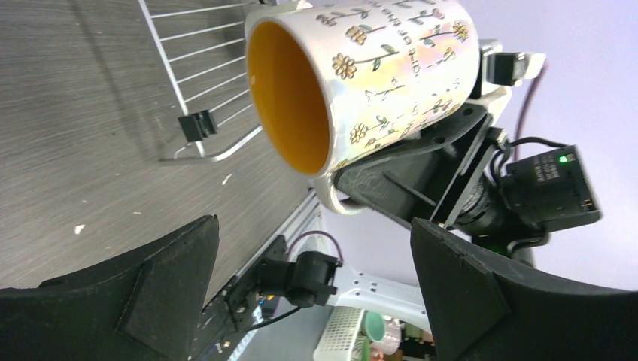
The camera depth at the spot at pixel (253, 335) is 23 inches.
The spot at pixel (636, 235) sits 25 inches from the camera.
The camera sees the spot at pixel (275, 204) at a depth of 26 inches.
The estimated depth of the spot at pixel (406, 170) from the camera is 9 inches.
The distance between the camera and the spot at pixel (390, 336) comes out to 37 inches.
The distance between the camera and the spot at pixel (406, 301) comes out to 20 inches.
